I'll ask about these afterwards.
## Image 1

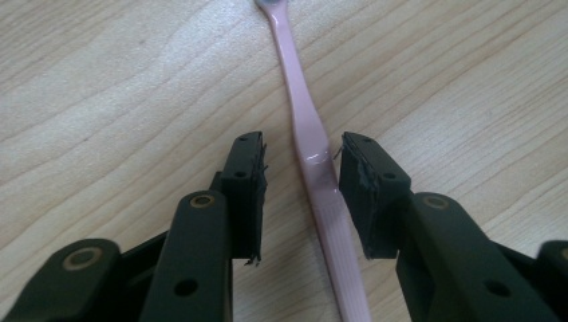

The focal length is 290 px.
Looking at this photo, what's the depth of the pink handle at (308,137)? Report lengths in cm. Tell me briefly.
11.4 centimeters, roughly.
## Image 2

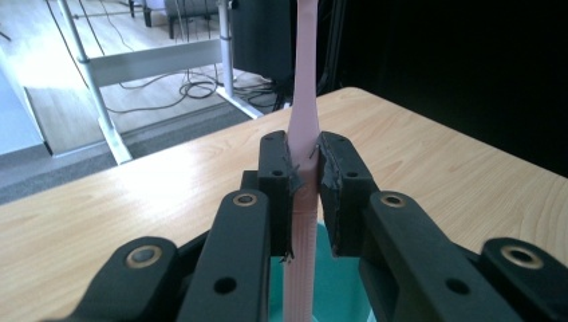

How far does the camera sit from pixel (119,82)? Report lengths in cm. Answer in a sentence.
That's 138.1 centimeters.
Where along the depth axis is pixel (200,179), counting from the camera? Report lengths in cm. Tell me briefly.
Looks like 35.6 centimeters.
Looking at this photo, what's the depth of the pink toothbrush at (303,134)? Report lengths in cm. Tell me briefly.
About 10.4 centimeters from the camera.
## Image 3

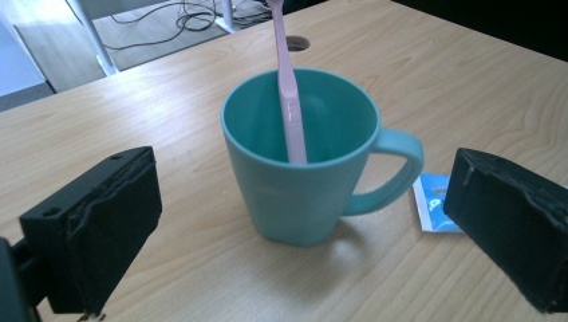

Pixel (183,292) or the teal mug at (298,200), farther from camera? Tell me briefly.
Probably pixel (183,292).
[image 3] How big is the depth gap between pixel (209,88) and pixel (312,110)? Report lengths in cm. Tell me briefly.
13.9 centimeters.
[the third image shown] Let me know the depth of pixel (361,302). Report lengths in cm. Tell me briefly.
Around 18.7 centimeters.
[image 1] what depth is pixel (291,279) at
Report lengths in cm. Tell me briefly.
Roughly 12.8 centimeters.
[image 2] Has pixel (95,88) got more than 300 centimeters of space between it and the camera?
No.
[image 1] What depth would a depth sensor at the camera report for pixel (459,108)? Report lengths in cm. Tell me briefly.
Looks like 12.3 centimeters.
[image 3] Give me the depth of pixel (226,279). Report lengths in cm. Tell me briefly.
Looks like 19.7 centimeters.
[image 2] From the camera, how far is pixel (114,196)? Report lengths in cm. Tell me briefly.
32.6 centimeters, roughly.
